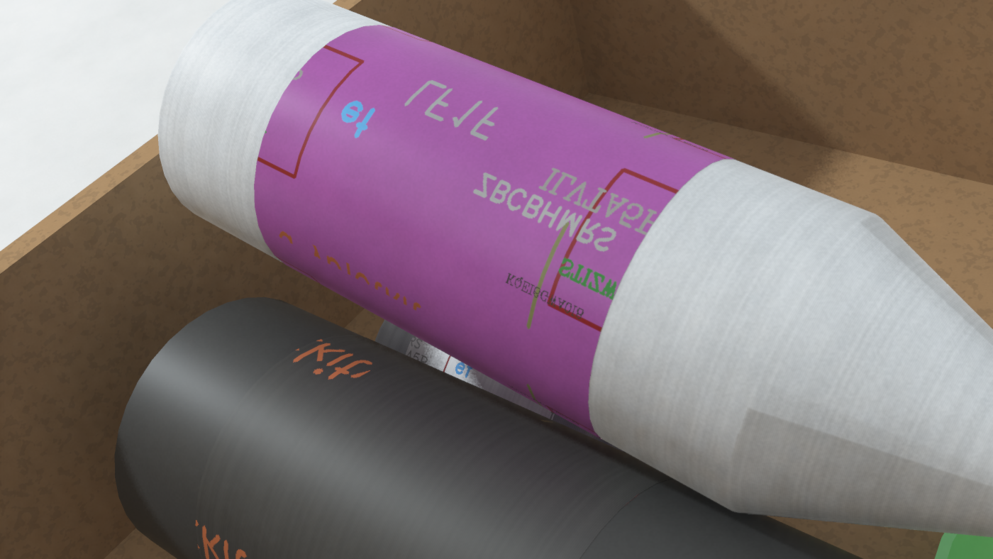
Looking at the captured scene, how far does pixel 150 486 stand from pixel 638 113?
0.985ft

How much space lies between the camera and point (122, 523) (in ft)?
1.350

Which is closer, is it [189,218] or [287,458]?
[287,458]

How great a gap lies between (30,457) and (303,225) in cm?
14.5

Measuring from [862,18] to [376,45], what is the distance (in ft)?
0.720

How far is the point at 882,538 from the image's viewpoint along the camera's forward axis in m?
0.345

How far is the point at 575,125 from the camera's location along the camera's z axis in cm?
27.5

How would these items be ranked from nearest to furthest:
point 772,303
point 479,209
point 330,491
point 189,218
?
point 772,303 → point 479,209 → point 330,491 → point 189,218

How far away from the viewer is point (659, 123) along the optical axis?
1.737 ft

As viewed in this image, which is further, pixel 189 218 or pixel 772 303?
pixel 189 218

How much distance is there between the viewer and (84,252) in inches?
14.47

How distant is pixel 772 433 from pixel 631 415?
3.3cm

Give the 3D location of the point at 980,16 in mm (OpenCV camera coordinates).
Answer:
(172, -93, 406)

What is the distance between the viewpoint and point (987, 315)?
0.400 m

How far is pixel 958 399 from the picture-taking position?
9.02 inches

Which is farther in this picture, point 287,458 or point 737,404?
point 287,458

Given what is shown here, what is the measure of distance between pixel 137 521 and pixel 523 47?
270 mm

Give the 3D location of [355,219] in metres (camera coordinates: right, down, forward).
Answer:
(-0.035, -0.015, 0.287)

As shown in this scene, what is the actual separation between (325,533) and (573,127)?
119 millimetres

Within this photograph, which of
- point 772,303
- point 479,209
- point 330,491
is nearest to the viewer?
point 772,303

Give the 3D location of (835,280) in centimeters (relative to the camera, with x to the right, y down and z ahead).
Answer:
(7.0, 0.0, 23.5)

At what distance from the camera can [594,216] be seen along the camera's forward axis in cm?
25.6

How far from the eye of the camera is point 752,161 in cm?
49.3
